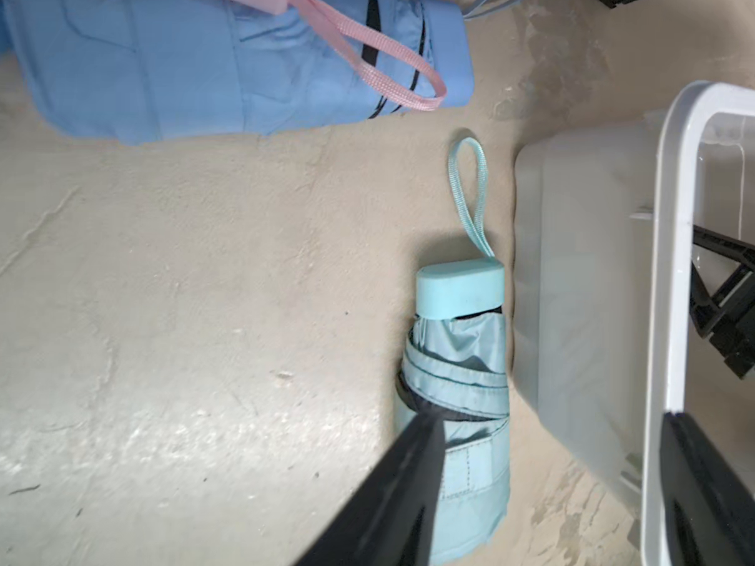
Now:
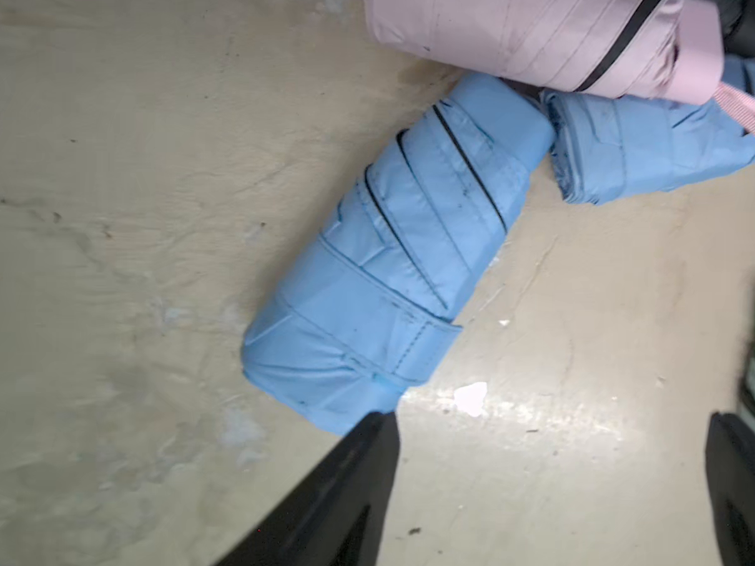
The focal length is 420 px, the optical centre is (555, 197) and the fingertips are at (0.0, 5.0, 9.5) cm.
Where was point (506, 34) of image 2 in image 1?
out of view
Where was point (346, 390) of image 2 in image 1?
out of view
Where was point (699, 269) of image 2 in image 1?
[341, 237]
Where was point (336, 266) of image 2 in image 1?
out of view
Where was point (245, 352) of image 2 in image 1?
out of view
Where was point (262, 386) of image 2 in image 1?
out of view
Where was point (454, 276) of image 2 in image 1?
out of view
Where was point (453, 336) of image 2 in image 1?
out of view
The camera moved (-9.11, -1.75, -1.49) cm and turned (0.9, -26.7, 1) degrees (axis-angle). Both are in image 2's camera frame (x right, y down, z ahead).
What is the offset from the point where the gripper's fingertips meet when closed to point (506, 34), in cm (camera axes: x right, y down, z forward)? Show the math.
Same point in image 1: out of view, so can't triangulate
Depth ≈ 16.4 cm
Right of the camera ≈ -1.9 cm
Down from the camera ≈ -6.0 cm
From the fingertips = (right, down, depth) − fingertips = (-1.9, -6.0, 16.4) − (0.0, 5.0, 9.5) = (-1.9, -11.0, 6.9) cm
If I closed now, would that point be between the fingertips? no
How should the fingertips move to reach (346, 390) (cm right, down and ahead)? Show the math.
Same point in image 1: out of view, so can't triangulate
Depth ≈ 17.0 cm
Right of the camera ≈ -8.5 cm
Down from the camera ≈ 7.4 cm
From the fingertips = (right, down, depth) − fingertips = (-8.5, 7.4, 17.0) − (0.0, 5.0, 9.5) = (-8.5, 2.4, 7.5) cm
If I closed now, would that point be between the fingertips? no
